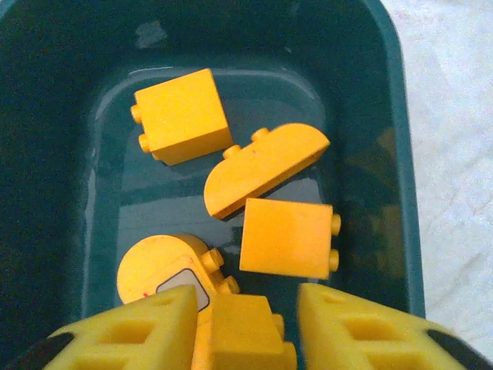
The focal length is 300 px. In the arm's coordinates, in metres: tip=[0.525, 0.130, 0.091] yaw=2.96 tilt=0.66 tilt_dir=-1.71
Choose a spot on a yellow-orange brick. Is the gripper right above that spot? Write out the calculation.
Yellow-orange brick: at (243, 331)
Where the gripper would land: (248, 295)
Error right in the picture ≈ -0.002 m
Error up in the picture ≈ -0.008 m
Picture right, in the arm's axes = (cos(yaw), sin(yaw)) = (cos(2.96), sin(2.96)) = (-0.984, 0.181)
Picture up, in the arm's axes = (-sin(yaw), cos(yaw)) = (-0.181, -0.984)
Move = error right × picture right + error up × picture up = -0.002 × (-0.984, 0.181) + (-0.008) × (-0.181, -0.984) = (0.003, 0.008) m
Goal = tip + move = (0.525, 0.130) + (0.003, 0.008) = (0.528, 0.138) m
Length of the move = √(0.003² + 0.008²) = 0.009 m
Lined up (within 0.02 m)? 0.009 < 0.02, so yes
